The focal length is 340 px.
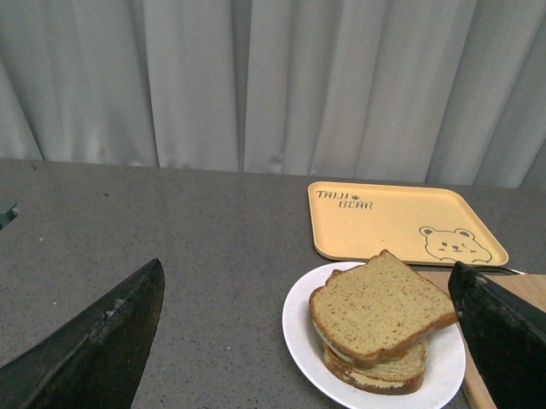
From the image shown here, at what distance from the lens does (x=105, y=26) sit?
1.919 feet

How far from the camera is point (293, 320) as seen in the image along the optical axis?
388 millimetres

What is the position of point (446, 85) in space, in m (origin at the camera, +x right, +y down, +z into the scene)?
(0.328, -0.234, 0.637)

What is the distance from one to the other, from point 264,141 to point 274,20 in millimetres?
225

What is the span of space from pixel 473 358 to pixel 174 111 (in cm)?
68.0

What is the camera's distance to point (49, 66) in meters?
0.646

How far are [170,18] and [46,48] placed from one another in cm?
25.3

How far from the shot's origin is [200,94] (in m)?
0.653

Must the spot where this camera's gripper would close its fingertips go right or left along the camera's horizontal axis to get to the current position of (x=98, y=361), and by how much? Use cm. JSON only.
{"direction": "left", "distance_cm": 4.6}

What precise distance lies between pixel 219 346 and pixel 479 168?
679 mm

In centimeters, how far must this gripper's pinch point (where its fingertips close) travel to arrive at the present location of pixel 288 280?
38.7

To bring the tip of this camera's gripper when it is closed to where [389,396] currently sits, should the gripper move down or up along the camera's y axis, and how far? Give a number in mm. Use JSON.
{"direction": "down", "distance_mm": 163}

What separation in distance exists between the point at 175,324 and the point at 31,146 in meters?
0.591

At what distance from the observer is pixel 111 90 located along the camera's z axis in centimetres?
64.8

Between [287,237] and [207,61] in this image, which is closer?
[287,237]

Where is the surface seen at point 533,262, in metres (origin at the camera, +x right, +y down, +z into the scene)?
(0.420, 0.084, 0.543)

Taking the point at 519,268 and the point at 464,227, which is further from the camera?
the point at 464,227

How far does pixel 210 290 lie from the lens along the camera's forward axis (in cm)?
45.8

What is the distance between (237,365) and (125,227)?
32.0 cm

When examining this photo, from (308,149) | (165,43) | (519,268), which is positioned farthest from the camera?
(308,149)

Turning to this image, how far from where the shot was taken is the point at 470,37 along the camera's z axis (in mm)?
612

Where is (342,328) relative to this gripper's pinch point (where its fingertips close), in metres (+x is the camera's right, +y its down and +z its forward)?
(0.061, 0.102, 0.243)

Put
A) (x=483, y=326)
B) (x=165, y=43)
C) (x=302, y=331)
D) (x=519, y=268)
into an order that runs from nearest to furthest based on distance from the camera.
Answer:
(x=483, y=326) → (x=302, y=331) → (x=519, y=268) → (x=165, y=43)

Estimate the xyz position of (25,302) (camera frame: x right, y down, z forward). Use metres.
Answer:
(-0.312, 0.118, 0.425)

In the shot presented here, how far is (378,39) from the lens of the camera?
23.04 inches

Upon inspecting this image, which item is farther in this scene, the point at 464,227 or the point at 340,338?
the point at 464,227

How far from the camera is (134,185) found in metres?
0.681
